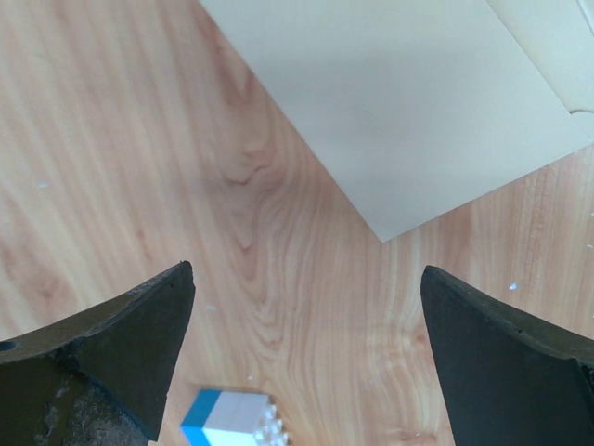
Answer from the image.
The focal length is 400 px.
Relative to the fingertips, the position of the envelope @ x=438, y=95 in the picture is higher.
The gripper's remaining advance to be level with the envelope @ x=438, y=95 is 6cm.
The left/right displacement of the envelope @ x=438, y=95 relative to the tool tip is 5cm to the right.
